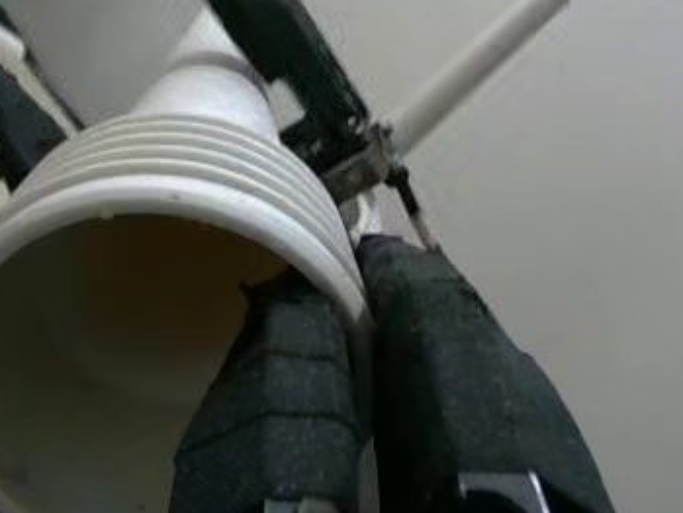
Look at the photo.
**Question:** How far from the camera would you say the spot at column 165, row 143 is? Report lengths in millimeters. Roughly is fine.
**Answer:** 89 millimetres

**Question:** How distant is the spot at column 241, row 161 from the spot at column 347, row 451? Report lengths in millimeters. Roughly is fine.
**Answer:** 39 millimetres

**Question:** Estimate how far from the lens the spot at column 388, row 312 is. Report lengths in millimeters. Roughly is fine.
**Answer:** 84 millimetres

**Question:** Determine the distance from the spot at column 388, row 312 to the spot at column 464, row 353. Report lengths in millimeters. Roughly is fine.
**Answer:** 14 millimetres

